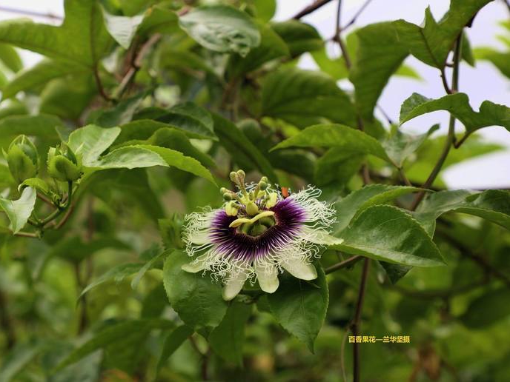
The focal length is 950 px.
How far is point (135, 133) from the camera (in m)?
0.485
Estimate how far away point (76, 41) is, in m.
0.535
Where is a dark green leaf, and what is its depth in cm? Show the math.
Pixel: (389, 238)
Edge pixels: (345, 229), (439, 252)
Size in the image = √((439 - 345)² + (252 - 229)²) = 97 px
Physical size ≈ 4.2 cm
Distance = focal length × physical size / size in the image = 950 × 4.2 / 97 = 41.1 cm
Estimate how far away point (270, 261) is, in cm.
42.6
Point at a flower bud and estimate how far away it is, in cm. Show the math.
Pixel: (22, 158)
Edge pixels: (20, 135), (24, 180)
Size in the image = √((24 - 20)² + (180 - 135)²) = 45 px
Physical size ≈ 2.1 cm
Distance = focal length × physical size / size in the image = 950 × 2.1 / 45 = 44.3 cm
